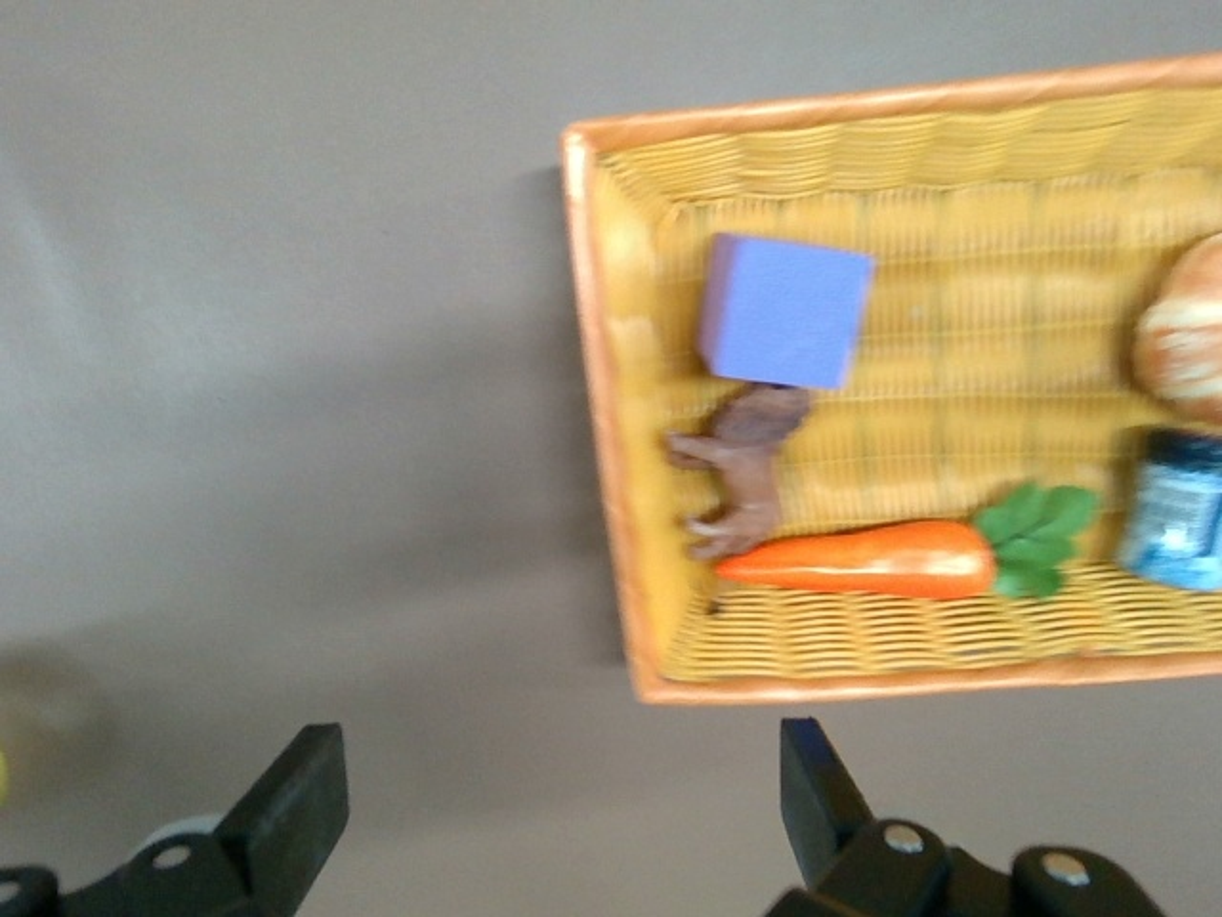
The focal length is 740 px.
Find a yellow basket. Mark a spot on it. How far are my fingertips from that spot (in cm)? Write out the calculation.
Where the fingertips would meet: at (567, 730), depth: about 16.4 cm
Yellow basket: at (1024, 209), depth: about 37.4 cm
Ahead = object depth - fingertip depth = 37.4 - 16.4 = 21.0 cm
Right of the fingertips: about 22.0 cm
Down from the fingertips: about -18.9 cm
Distance = sqrt(ahead^2 + right^2 + down^2) = sqrt(21.0^2 + 22.0^2 + (-18.9)^2) = 35.8 cm
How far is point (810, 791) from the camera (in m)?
0.12
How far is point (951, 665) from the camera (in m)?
0.39
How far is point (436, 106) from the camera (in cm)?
37.2
